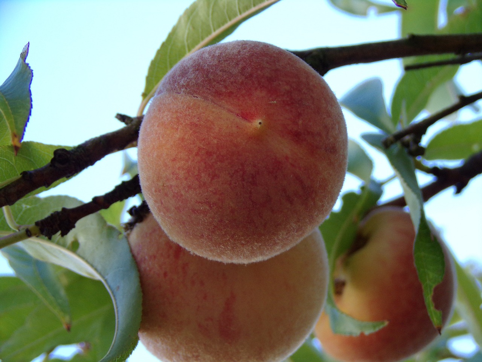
**How wide does the fuzzy peach seen at (x=242, y=151) measure, in mm?**
66

**Report the depth value at the green leaf seen at (x=417, y=215). Give it in mm.**
288

